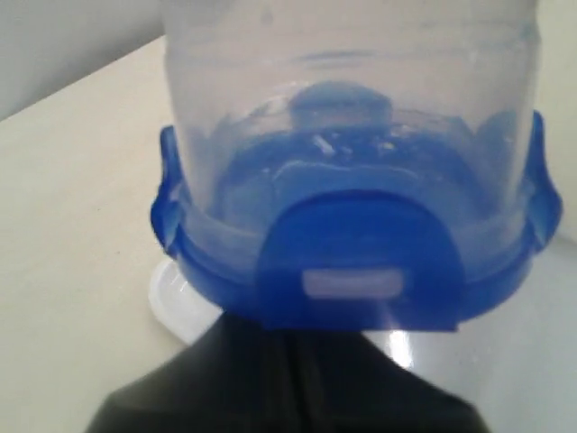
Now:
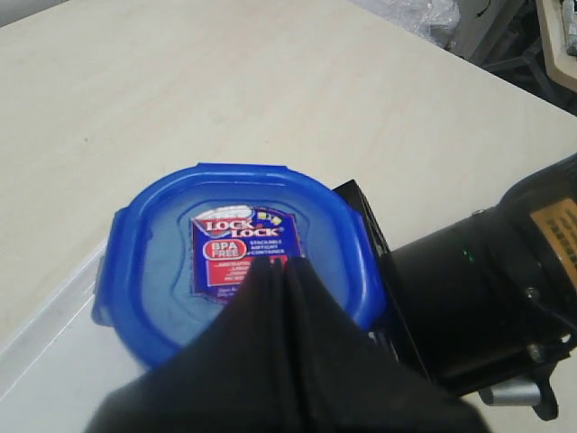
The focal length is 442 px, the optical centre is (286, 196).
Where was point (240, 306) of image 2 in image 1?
on the gripper
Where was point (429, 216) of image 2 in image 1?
out of view
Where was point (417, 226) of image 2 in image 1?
out of view
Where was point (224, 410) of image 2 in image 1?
on the gripper
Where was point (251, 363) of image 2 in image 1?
on the gripper
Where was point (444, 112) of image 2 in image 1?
out of view
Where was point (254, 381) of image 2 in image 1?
on the gripper
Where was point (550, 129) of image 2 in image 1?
out of view
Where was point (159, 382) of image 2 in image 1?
on the gripper
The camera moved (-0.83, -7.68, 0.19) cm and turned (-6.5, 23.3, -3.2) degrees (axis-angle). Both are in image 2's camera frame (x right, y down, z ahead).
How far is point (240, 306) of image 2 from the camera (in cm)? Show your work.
Same point in image 1: it moves with the camera, so can't triangulate
Estimated depth ≈ 8.9 cm
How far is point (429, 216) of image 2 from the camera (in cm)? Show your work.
Same point in image 1: out of view, so can't triangulate
Estimated depth ≈ 41.0 cm
